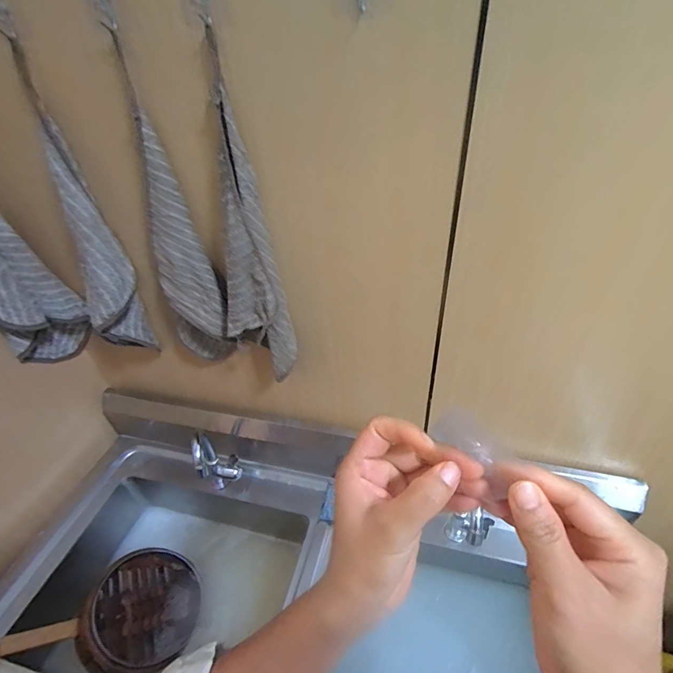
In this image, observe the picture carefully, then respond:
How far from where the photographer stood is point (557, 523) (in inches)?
7.43

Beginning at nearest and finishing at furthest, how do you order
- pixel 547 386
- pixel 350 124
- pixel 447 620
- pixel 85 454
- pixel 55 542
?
pixel 350 124, pixel 547 386, pixel 447 620, pixel 55 542, pixel 85 454

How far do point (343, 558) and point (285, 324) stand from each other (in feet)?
1.233

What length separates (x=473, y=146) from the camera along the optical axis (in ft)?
1.322

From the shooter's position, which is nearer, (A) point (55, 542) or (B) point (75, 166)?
(B) point (75, 166)

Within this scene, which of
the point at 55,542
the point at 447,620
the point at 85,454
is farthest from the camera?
the point at 85,454

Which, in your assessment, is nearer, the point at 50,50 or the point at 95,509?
the point at 50,50

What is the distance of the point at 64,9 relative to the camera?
51.0 centimetres

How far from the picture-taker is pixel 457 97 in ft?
1.260

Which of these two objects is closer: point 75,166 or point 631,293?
point 631,293

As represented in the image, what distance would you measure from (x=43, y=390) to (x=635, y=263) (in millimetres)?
933

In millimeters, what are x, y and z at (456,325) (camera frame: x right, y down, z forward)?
(164, -14, 534)

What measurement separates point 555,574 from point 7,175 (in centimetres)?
89.2

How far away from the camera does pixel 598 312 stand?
48.3 cm

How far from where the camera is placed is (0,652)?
0.577 metres

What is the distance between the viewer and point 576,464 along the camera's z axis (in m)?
0.613

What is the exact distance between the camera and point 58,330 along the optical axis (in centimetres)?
70.4

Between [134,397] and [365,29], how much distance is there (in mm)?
727

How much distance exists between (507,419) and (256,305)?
0.420m

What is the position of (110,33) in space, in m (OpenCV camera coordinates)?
(-0.229, -0.307, 0.434)

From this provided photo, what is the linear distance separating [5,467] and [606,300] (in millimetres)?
969

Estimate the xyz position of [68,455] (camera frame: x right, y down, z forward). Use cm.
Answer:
(-52.3, 23.5, 78.2)

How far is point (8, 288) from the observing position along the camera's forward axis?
1.950ft
